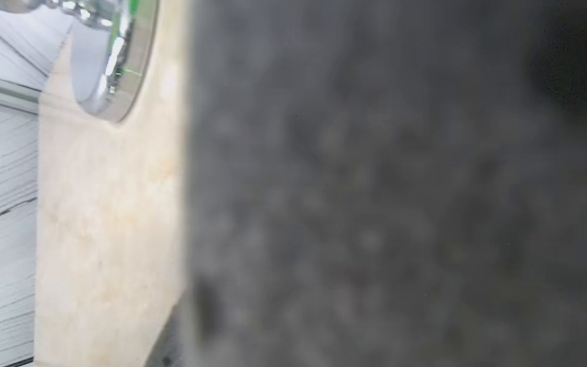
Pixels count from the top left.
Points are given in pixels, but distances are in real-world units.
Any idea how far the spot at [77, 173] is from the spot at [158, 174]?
I'd say 22.1cm.
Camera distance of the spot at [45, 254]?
58.9cm from the camera.
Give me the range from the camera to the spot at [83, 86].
Estimated at 37.7cm.
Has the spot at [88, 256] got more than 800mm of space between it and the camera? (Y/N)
N
